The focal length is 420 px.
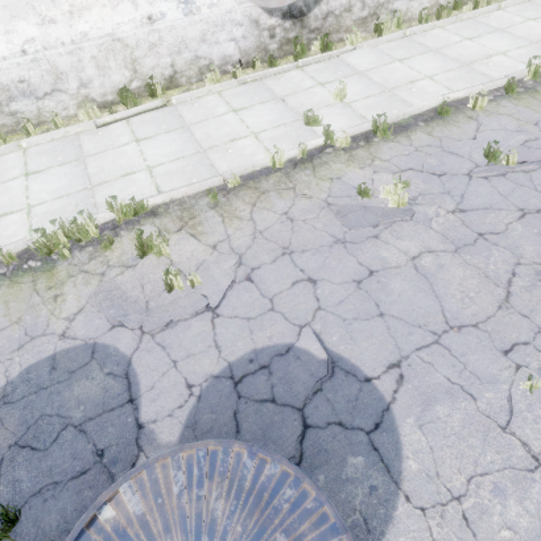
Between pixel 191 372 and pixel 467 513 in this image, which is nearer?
pixel 467 513

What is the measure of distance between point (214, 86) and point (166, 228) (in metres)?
4.22

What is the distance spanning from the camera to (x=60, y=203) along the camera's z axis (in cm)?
686

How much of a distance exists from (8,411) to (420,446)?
13.7 feet

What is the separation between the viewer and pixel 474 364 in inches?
175

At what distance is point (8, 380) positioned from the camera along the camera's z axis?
4.87 metres

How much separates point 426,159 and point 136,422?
18.5 feet

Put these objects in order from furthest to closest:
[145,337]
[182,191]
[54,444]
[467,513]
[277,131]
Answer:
[277,131]
[182,191]
[145,337]
[54,444]
[467,513]

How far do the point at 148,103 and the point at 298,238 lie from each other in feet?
16.4

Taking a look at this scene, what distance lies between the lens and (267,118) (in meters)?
8.01

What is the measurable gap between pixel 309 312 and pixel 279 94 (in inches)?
216

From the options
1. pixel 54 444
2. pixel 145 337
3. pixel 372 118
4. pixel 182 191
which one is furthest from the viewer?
pixel 372 118

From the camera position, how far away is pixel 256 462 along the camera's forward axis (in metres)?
3.21

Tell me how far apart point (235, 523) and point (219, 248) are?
139 inches

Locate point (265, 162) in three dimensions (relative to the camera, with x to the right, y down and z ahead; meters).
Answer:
(-0.07, -1.81, 6.91)

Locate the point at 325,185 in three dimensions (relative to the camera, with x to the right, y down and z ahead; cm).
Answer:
(86, -135, 651)

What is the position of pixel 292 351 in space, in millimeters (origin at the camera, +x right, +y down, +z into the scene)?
(242, 867, 4688)

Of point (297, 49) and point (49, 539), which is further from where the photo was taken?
point (297, 49)

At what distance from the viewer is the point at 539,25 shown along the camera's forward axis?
9.66 m

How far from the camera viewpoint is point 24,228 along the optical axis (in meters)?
6.53

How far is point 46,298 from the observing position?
18.3ft

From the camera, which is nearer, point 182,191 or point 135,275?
point 135,275

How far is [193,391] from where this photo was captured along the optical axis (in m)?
4.57
